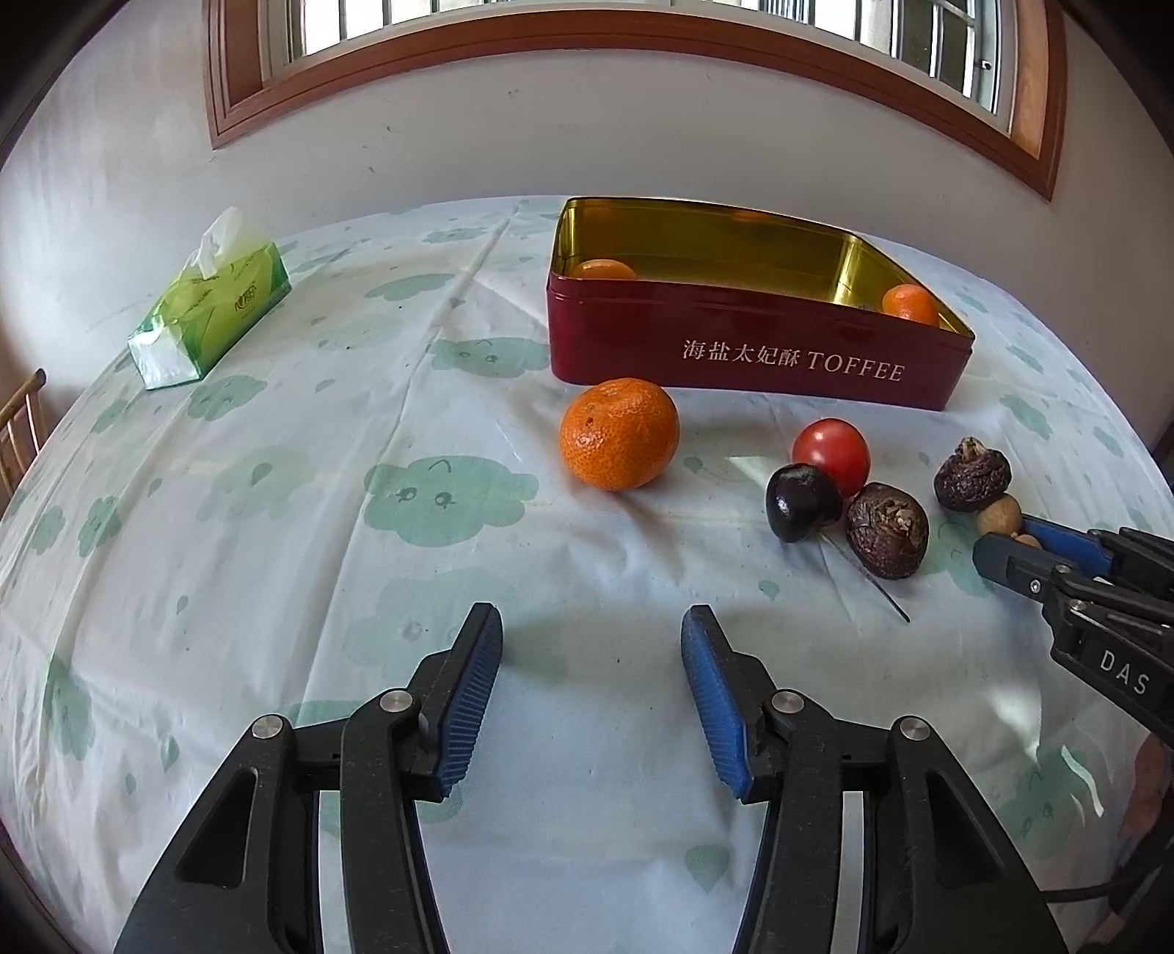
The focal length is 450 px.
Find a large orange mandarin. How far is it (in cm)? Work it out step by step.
Location: (621, 428)
Edge pixels: (559, 434), (679, 434)
Span in the image = 679 - 559 = 120 px
Actual span ≈ 4.0 cm
Distance from the camera = focal length * actual span / span in the image = 450 * 4.0 / 120 = 15.0 cm
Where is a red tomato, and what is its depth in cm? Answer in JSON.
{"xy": [829, 445], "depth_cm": 14.5}
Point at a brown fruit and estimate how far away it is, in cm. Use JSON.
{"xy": [886, 528], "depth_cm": 12.8}
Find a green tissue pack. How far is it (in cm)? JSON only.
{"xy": [234, 276], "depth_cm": 24.2}
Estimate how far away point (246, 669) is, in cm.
11.0
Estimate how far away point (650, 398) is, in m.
0.146
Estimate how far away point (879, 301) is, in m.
0.266
